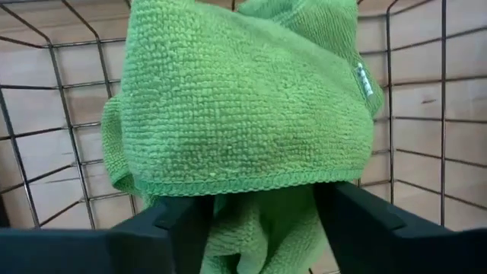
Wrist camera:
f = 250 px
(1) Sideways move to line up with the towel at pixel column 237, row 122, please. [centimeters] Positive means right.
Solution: -1.2
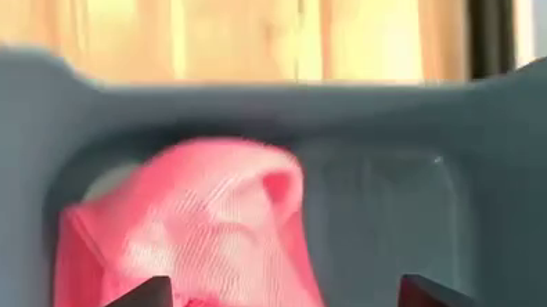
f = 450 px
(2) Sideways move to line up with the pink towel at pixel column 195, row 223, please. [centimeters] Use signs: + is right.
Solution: -3.5
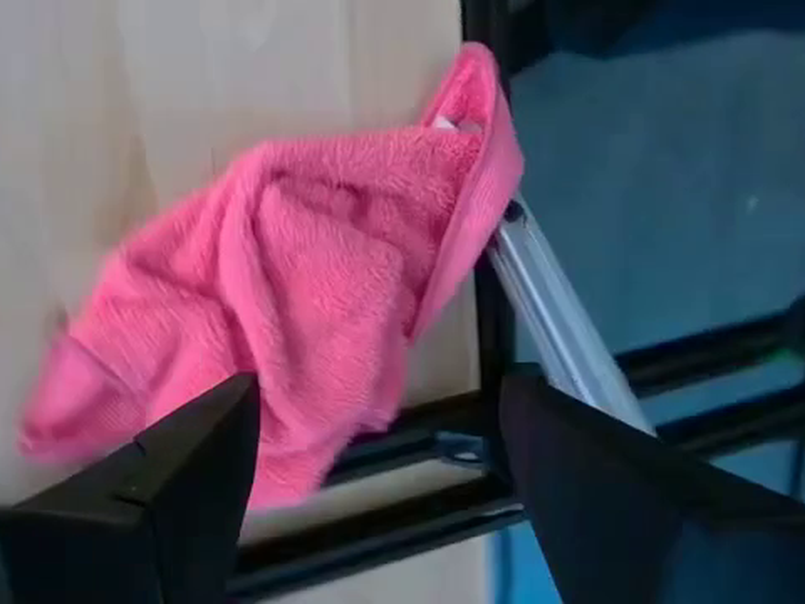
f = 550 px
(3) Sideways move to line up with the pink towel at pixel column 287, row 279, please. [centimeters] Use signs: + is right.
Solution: -3.0
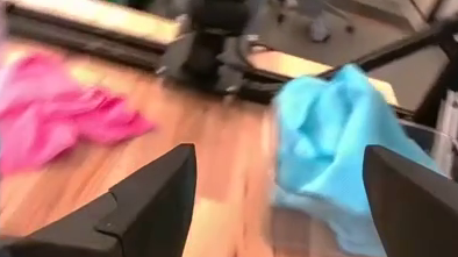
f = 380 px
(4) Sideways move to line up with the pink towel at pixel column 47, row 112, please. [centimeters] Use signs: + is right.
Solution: -24.7
